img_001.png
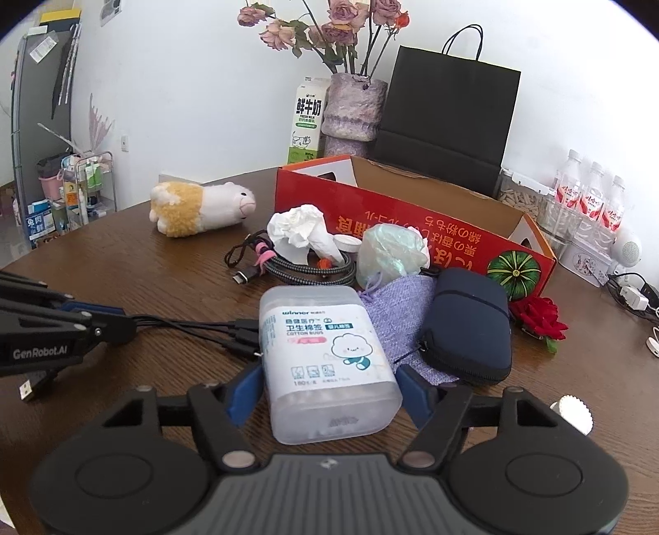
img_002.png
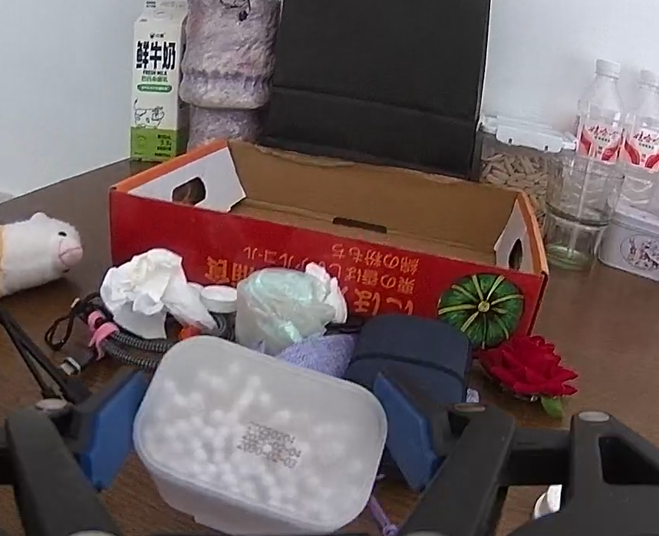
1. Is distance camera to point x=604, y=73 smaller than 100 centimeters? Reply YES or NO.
YES
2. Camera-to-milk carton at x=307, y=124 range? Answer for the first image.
63.4 centimeters
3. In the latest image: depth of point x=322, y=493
11.9 centimeters
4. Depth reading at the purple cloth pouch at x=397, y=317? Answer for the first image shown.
21.9 centimeters
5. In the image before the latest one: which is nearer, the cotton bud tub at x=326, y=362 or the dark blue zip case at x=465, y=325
the cotton bud tub
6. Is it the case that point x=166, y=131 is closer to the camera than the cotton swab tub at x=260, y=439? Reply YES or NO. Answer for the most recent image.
NO
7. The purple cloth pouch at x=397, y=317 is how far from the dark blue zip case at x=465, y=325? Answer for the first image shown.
5.0 centimeters
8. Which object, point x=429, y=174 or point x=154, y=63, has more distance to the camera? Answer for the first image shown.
point x=154, y=63
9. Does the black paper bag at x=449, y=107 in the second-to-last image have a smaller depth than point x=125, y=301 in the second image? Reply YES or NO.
NO
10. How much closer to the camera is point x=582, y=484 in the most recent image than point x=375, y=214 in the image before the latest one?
24.1 centimeters
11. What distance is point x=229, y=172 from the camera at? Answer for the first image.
93.5 centimeters
